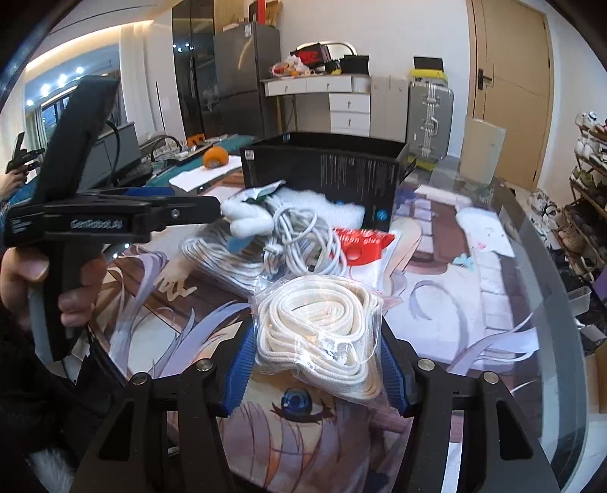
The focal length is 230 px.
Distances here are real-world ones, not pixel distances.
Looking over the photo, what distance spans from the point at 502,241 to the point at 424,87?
1.689m

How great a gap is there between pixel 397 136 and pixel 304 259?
186.3 centimetres

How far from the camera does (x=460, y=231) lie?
0.232 m

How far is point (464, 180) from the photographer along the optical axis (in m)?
0.365

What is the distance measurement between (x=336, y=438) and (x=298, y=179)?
0.722 ft

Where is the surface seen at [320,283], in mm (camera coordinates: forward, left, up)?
(124, -3, -11)

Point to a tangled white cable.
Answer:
(299, 242)

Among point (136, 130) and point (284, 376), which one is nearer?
point (284, 376)

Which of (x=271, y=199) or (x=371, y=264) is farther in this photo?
(x=271, y=199)

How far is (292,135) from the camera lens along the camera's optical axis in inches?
12.25

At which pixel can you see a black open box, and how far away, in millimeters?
[322, 170], 209 millimeters

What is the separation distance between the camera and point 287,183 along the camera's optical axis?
233 millimetres

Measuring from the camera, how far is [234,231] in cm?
14.3

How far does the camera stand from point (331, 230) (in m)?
0.153

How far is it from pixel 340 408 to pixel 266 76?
2.456m

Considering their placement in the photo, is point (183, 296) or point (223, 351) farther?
point (183, 296)

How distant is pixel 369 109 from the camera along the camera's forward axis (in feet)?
4.998

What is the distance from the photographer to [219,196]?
31.4 cm

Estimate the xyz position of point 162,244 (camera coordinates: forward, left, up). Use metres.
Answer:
(0.230, 0.178, 0.022)
